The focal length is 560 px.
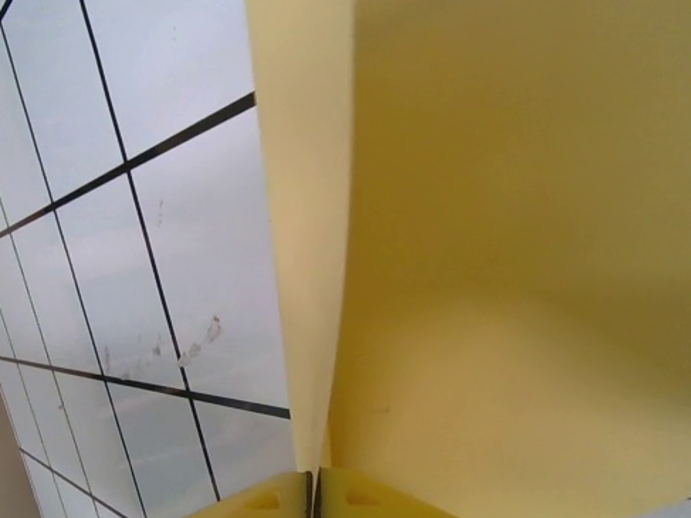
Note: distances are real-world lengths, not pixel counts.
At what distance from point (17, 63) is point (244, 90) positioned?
0.192m

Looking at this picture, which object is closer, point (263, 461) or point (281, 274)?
point (281, 274)

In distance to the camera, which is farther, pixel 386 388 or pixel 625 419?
pixel 386 388

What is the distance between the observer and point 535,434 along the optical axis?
0.393 ft

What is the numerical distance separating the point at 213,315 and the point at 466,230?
118 mm

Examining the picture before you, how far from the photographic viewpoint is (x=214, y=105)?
6.98 inches

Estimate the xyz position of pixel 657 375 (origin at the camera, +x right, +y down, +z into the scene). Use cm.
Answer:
(5.5, 2.1, 10.2)

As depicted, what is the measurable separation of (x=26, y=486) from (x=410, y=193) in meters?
0.620

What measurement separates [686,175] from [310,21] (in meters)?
0.089

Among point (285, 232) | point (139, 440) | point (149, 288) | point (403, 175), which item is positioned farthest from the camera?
point (139, 440)

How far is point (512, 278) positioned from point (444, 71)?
0.044 meters

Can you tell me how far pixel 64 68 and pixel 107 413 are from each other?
0.194 metres

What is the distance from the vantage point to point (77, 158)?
26.1 cm

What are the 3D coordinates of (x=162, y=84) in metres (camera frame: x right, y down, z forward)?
(-0.064, -0.061, 0.195)

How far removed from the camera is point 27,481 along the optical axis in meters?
0.564

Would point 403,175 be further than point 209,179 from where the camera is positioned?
No

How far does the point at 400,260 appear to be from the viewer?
13.4cm

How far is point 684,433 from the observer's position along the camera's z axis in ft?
0.334

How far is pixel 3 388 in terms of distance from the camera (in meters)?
0.519

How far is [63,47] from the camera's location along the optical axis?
9.56 inches

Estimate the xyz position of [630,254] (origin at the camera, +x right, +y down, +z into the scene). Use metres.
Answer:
(0.049, -0.001, 0.101)

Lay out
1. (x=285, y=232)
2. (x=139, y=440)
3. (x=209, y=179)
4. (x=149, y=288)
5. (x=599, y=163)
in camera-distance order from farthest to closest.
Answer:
(x=139, y=440) > (x=149, y=288) > (x=209, y=179) > (x=285, y=232) > (x=599, y=163)

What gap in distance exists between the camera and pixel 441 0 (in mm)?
116
